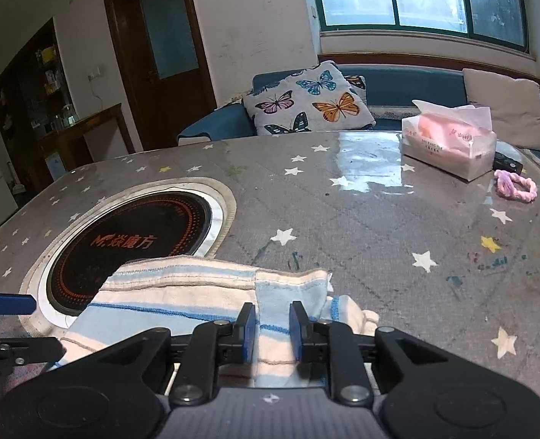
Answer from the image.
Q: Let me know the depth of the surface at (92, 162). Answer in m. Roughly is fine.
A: That's 2.7 m.
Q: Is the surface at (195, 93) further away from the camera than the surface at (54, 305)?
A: yes
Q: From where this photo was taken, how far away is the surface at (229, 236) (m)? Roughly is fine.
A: About 0.3 m.
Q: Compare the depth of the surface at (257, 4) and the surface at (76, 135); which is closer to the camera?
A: The surface at (257, 4) is closer.
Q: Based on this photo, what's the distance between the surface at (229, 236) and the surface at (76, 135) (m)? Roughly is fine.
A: Around 2.3 m, point to point.
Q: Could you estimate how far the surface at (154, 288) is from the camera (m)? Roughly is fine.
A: 0.2 m from the camera.
